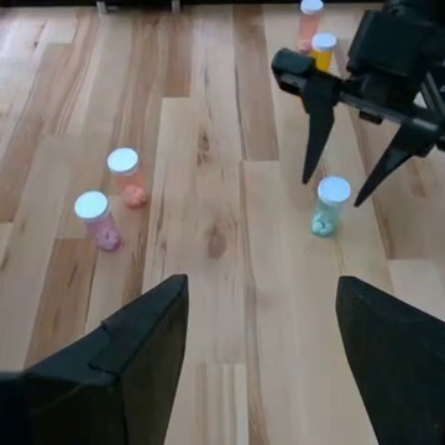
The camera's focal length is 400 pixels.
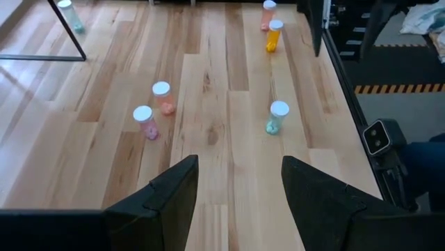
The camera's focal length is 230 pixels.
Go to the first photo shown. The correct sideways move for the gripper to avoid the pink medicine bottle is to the right.
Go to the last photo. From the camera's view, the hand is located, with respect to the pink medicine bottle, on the right.
